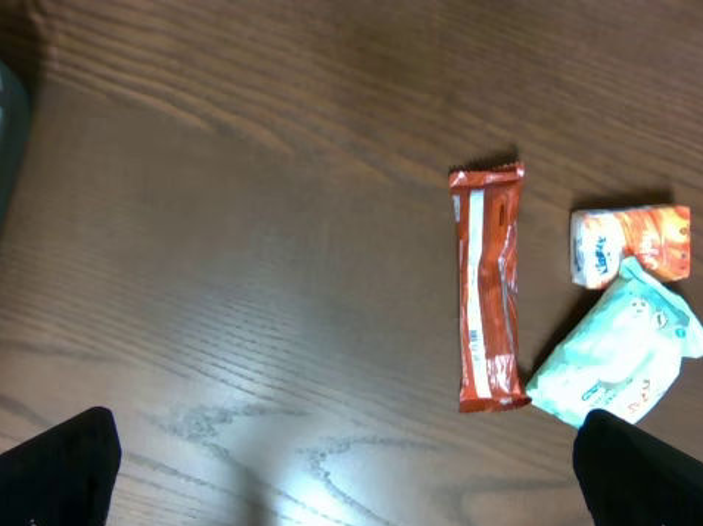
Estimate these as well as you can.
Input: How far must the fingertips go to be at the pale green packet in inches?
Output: 11.6 in.
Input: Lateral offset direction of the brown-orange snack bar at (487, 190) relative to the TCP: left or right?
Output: Right.
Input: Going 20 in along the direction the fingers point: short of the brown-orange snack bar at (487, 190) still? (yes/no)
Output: No.
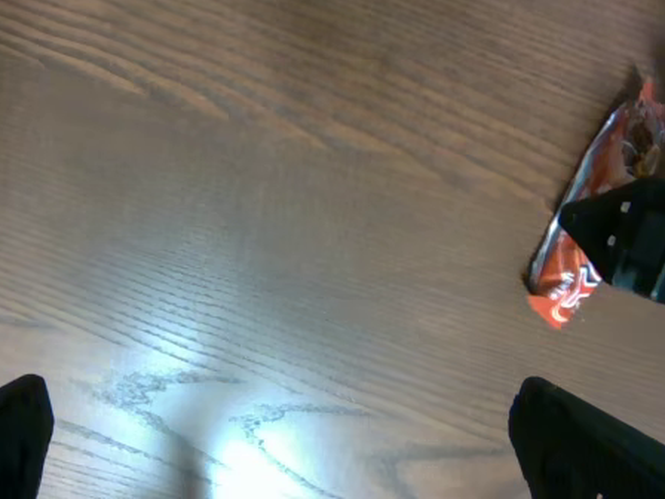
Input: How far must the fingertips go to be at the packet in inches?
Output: 14.8 in.
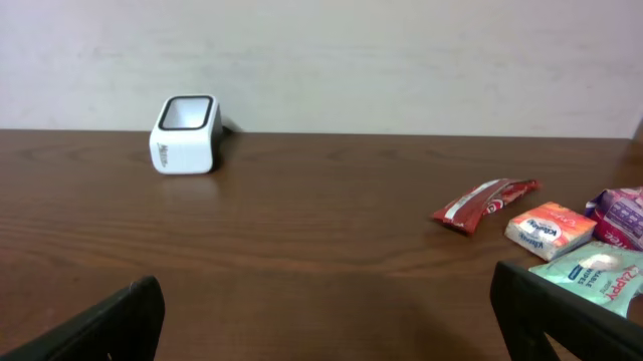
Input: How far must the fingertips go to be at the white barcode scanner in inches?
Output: 17.0 in.
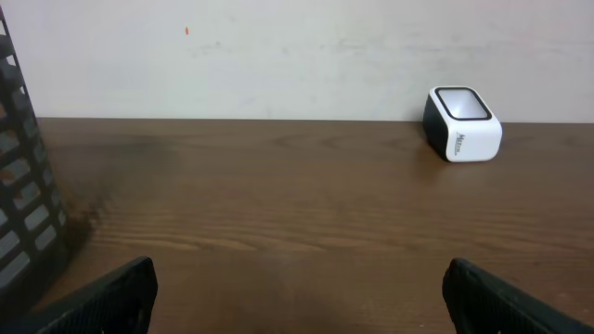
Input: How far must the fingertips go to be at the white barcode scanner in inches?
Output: 17.4 in.
